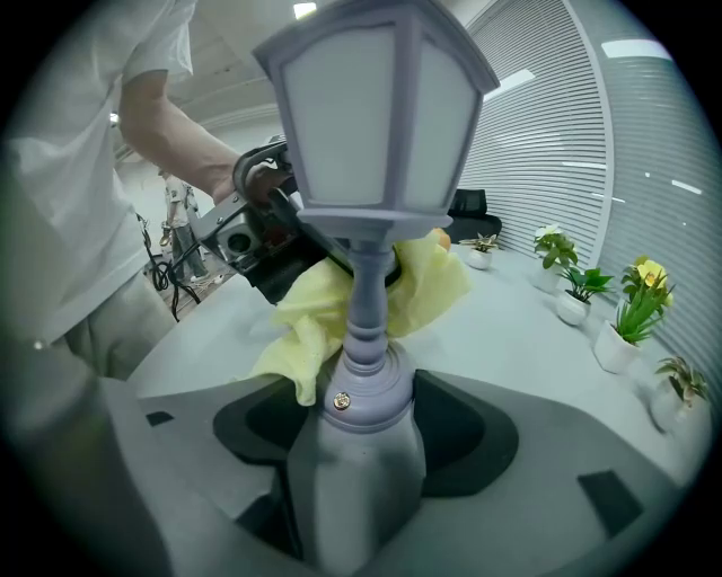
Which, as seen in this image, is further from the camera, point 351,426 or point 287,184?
point 287,184

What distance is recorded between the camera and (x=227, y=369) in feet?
0.377

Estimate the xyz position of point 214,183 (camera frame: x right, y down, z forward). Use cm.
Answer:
(-13.8, -10.0, 11.8)

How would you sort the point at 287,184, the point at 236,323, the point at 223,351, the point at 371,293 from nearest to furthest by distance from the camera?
the point at 371,293 → the point at 287,184 → the point at 223,351 → the point at 236,323

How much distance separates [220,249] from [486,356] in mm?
258

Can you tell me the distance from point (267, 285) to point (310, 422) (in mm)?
108

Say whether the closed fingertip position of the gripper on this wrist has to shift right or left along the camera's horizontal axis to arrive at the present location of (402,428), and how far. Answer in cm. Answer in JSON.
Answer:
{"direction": "right", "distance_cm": 3.2}

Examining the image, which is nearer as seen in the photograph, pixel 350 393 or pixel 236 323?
pixel 350 393

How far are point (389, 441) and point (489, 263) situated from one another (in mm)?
429

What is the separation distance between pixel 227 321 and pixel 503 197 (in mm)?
1175

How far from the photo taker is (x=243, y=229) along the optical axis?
0.107 meters

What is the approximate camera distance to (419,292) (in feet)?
0.287

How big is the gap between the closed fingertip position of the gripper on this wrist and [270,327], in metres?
0.110

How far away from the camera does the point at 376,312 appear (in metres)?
0.069

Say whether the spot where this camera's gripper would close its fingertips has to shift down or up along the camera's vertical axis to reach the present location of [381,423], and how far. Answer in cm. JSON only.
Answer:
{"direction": "down", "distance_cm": 2.0}

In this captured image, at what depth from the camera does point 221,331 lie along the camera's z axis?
0.508 ft

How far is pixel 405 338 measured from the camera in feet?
0.535

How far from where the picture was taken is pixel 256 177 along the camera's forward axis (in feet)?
0.348

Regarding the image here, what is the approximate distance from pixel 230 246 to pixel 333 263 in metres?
0.089

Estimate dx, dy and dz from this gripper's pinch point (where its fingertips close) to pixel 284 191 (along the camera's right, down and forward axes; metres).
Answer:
(-0.047, -0.123, 0.002)

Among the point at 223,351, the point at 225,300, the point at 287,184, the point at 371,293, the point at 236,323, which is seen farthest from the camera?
the point at 225,300

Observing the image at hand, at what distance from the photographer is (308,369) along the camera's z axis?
7.2cm

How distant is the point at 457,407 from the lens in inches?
2.12

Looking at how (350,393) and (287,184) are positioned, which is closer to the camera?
(350,393)

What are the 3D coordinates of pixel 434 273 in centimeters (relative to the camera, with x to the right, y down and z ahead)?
(4.0, -0.8, 8.6)

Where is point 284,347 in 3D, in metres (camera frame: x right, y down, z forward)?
(-0.039, 0.032, 0.082)

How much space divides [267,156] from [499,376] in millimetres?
260
